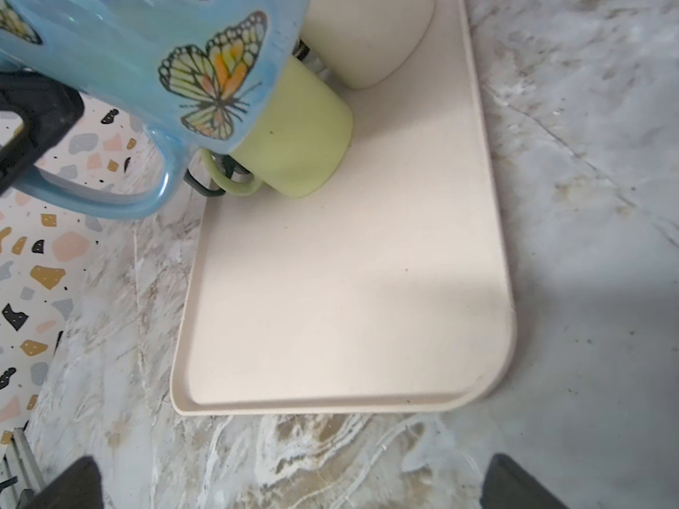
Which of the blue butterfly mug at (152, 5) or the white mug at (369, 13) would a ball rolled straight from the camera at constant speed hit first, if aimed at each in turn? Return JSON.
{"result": "the blue butterfly mug"}

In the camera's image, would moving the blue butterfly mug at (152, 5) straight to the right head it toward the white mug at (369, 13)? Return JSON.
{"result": "yes"}

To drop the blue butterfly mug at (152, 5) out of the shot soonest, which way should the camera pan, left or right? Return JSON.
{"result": "right"}

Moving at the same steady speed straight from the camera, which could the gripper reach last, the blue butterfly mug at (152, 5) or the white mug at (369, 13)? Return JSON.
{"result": "the white mug"}

